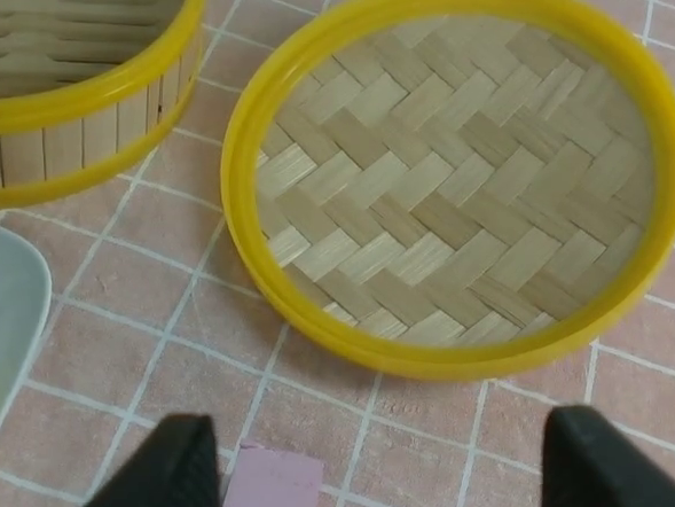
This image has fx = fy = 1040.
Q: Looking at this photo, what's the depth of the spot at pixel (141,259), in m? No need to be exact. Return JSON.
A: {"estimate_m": 0.49}
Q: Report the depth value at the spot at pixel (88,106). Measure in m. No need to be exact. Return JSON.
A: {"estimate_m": 0.47}
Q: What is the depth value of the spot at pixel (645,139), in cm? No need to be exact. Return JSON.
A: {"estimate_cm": 50}
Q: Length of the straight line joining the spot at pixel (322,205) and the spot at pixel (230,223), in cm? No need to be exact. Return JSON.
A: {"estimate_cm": 5}
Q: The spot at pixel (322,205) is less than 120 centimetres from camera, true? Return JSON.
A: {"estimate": true}
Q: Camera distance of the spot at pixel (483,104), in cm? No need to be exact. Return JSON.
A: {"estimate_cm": 54}
